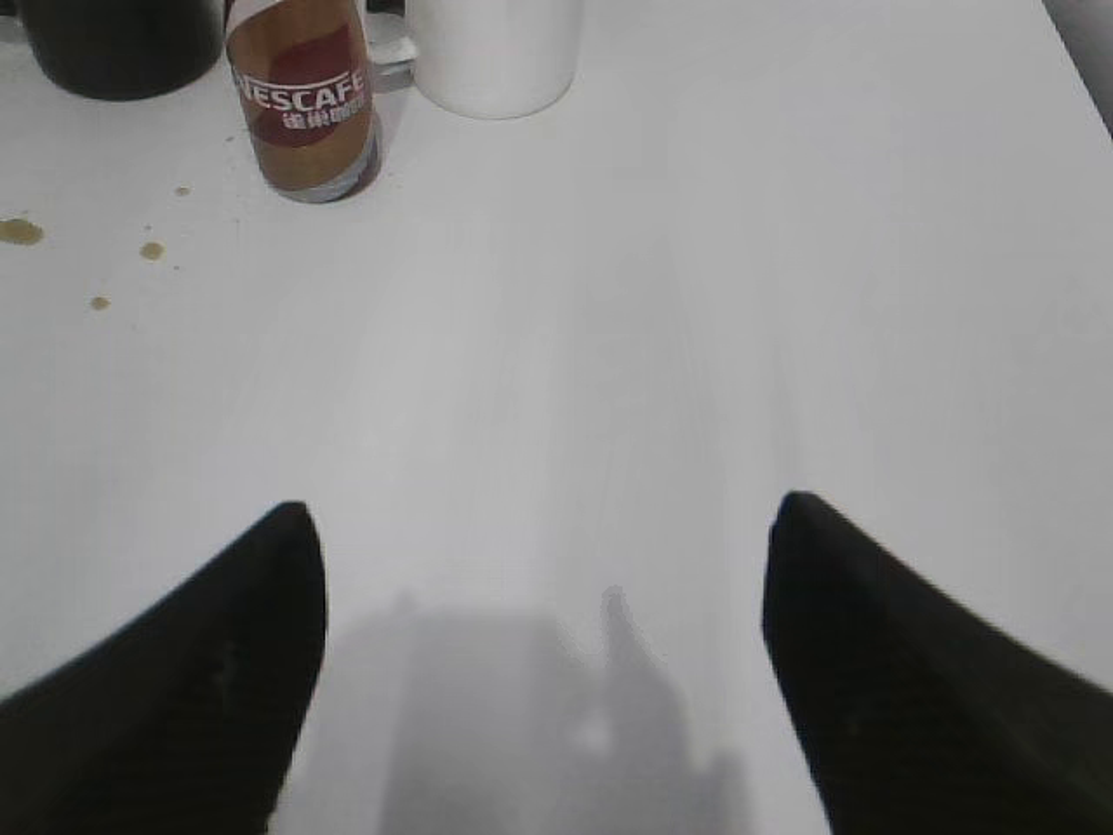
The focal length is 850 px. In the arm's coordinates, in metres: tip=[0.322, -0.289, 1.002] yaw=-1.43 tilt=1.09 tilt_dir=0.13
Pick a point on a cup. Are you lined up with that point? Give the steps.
Cup: pixel (489, 60)
Spot straight below the gripper: (534, 815)
Offset right in the picture ~ -0.021 m
Offset up in the picture ~ 0.309 m
Picture right, in the arm's axes = (cos(yaw), sin(yaw)) = (cos(-1.43), sin(-1.43)) = (0.140, -0.990)
Picture up, in the arm's axes = (-sin(yaw), cos(yaw)) = (0.990, 0.140)
Move = offset right * picture right + offset up * picture up = -0.021 * (0.140, -0.990) + 0.309 * (0.990, 0.140) = (0.303, 0.064) m
New position = tip + move = (0.322, -0.289) + (0.303, 0.064) = (0.625, -0.225) m
Distance to move = sqrt(0.303**2 + 0.064**2) = 0.310 m
Lined up (within 0.02 m)? 0.310 >= 0.02, so no
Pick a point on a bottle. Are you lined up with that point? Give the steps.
Bottle: pixel (296, 51)
Spot straight below the gripper: (534, 815)
Offset right in the picture ~ -0.092 m
Offset up in the picture ~ 0.252 m
Picture right, in the arm's axes = (cos(yaw), sin(yaw)) = (cos(-1.43), sin(-1.43)) = (0.140, -0.990)
Picture up, in the arm's axes = (-sin(yaw), cos(yaw)) = (0.990, 0.140)
Move = offset right * picture right + offset up * picture up = -0.092 * (0.140, -0.990) + 0.252 * (0.990, 0.140) = (0.237, 0.126) m
New position = tip + move = (0.322, -0.289) + (0.237, 0.126) = (0.559, -0.163) m
Distance to move = sqrt(0.237**2 + 0.126**2) = 0.268 m
Lined up (within 0.02 m)? 0.268 >= 0.02, so no
